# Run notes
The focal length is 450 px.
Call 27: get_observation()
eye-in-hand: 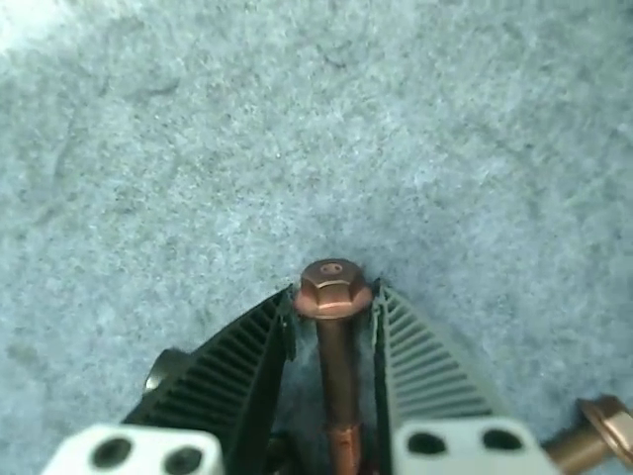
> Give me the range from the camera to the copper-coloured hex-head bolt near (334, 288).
The range from the camera to the copper-coloured hex-head bolt near (334, 288) is 105 mm.
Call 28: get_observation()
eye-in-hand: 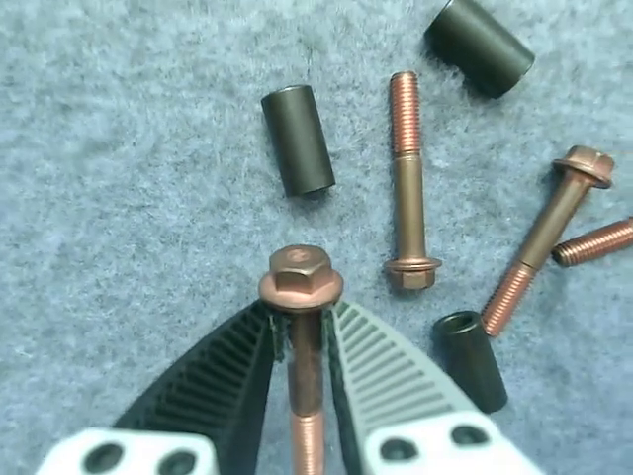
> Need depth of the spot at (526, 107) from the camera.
From the viewpoint of this photo, the spot at (526, 107) is 162 mm away.
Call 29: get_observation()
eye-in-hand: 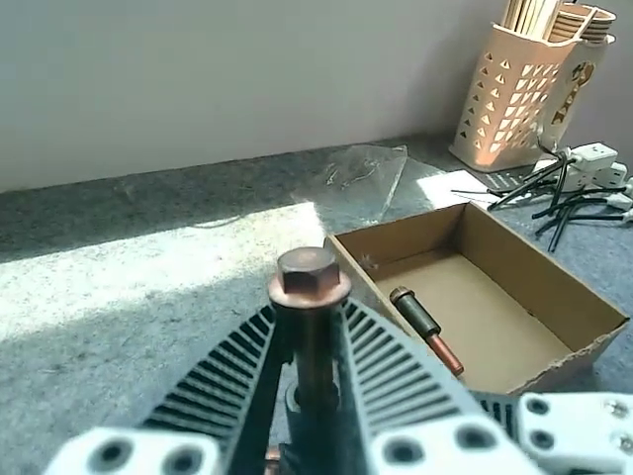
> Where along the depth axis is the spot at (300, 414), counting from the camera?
Looking through the camera, the spot at (300, 414) is about 123 mm away.
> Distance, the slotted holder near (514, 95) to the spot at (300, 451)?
The actual distance between the slotted holder near (514, 95) and the spot at (300, 451) is close to 494 mm.
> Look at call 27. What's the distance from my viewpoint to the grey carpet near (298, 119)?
The grey carpet near (298, 119) is at a depth of 111 mm.
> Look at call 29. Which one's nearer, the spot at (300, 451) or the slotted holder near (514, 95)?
Measured from the camera, the closer of the spot at (300, 451) and the slotted holder near (514, 95) is the spot at (300, 451).
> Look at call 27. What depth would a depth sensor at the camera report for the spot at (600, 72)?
The z-distance from the camera to the spot at (600, 72) is 104 mm.
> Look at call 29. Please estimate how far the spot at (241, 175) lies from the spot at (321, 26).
The spot at (241, 175) and the spot at (321, 26) are 174 mm apart.
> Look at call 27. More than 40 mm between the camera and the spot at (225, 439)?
yes
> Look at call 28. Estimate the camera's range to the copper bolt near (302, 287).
The camera sees the copper bolt near (302, 287) at a depth of 109 mm.
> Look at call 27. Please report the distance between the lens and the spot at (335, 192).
The distance between the camera and the spot at (335, 192) comes out to 115 mm.
